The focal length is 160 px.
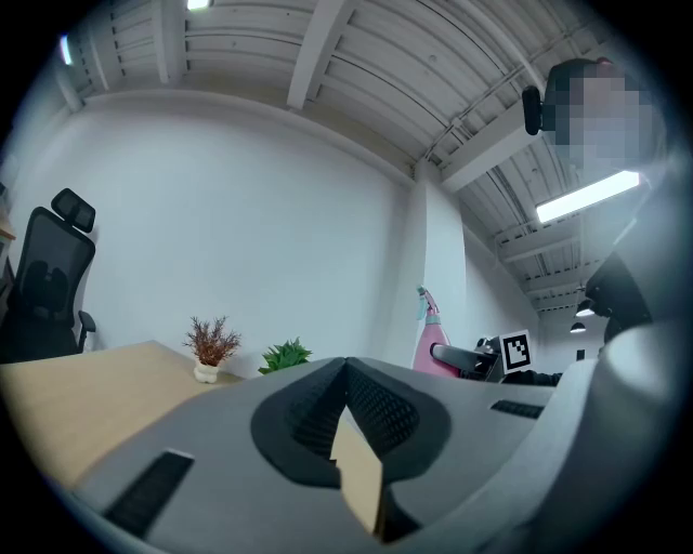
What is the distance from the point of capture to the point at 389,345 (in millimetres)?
1309

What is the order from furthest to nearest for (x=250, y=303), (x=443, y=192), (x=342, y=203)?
(x=443, y=192) > (x=342, y=203) > (x=250, y=303)

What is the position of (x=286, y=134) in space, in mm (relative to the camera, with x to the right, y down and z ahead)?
(-671, -1519, 1357)

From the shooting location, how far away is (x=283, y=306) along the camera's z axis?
3.624 ft

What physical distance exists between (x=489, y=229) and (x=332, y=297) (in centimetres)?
341.6

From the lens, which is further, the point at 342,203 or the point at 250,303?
the point at 342,203

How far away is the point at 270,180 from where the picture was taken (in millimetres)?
1214

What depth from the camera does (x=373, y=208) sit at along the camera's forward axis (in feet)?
5.263

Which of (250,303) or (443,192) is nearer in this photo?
(250,303)

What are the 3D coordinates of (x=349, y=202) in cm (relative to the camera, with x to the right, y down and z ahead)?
(0.0, -71.1, 149.6)

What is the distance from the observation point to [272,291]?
1093 mm

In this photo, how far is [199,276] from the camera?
89.6cm

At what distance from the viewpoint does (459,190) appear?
7.146 ft

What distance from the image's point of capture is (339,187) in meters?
1.483

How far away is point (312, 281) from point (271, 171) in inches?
42.01

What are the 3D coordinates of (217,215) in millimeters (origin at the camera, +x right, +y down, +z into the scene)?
(-1002, -460, 999)

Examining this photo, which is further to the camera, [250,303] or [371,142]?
[371,142]

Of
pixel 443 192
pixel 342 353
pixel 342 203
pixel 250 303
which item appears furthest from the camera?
pixel 443 192

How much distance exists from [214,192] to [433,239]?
197.1cm

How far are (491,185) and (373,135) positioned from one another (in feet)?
6.421

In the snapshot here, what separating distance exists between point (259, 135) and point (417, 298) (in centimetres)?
218.2

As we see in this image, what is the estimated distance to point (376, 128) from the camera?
1701 mm

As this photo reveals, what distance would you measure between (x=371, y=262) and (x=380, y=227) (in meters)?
0.397
